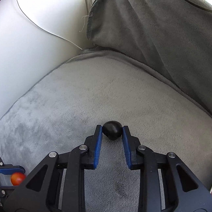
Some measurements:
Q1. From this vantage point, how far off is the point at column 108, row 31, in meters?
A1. 0.193 meters

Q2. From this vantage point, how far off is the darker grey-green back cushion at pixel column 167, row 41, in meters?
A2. 0.114 meters

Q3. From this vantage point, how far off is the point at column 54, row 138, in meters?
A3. 0.134 meters

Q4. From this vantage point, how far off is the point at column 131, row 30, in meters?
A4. 0.158 meters

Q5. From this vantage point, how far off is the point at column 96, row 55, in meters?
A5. 0.254 meters

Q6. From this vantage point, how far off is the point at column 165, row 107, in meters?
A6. 0.143 meters

